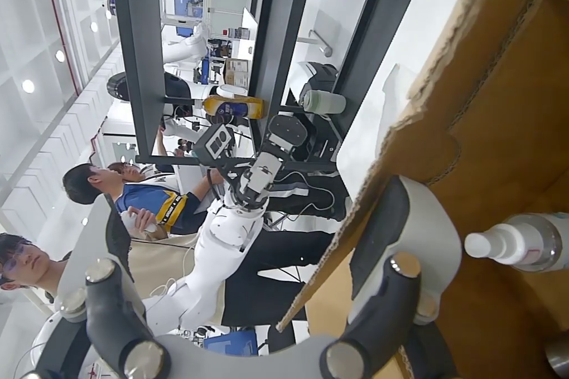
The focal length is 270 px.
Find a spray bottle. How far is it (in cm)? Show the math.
Pixel: (538, 242)
Edge pixels: (542, 213), (544, 272)
Apparent size = √((544 − 542)² + (272 − 213)²) = 59 px
True size ≈ 3.6 cm
Distance from the camera = focal length × true size ÷ apparent size = 270 × 3.6 ÷ 59 = 16.5 cm
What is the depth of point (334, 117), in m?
1.041
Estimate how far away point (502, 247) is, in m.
0.154
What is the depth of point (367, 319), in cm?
6.6
